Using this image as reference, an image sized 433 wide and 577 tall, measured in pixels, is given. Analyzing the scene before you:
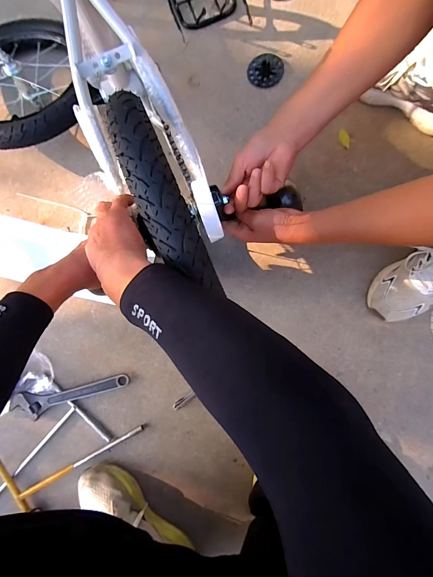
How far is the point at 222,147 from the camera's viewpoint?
62.4cm

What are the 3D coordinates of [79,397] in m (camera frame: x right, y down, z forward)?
(-0.278, 0.222, 0.593)

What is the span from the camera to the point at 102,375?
0.61 m

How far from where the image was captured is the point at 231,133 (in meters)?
0.63

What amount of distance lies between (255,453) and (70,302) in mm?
555

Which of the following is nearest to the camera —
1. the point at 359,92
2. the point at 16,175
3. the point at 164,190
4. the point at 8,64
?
the point at 164,190

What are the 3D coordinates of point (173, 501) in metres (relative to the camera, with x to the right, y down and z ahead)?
(-0.084, 0.420, 0.575)

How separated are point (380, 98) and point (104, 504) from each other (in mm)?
941

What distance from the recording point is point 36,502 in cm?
58.0

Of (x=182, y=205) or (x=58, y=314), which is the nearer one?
(x=182, y=205)

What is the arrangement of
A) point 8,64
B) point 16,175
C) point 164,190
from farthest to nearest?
point 16,175, point 8,64, point 164,190

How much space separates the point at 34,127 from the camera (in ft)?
1.75

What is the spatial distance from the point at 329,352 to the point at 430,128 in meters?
0.49

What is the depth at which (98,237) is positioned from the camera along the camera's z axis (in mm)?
349

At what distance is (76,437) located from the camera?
0.59 meters

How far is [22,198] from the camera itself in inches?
25.45

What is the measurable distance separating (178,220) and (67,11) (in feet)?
0.96

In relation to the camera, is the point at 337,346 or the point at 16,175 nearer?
the point at 337,346

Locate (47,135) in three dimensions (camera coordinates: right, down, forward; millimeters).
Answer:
(-323, -293, 559)

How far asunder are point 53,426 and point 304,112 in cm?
71.1

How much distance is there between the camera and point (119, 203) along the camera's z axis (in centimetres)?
35.9

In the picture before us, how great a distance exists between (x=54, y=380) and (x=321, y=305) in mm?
560

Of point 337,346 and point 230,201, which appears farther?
point 337,346
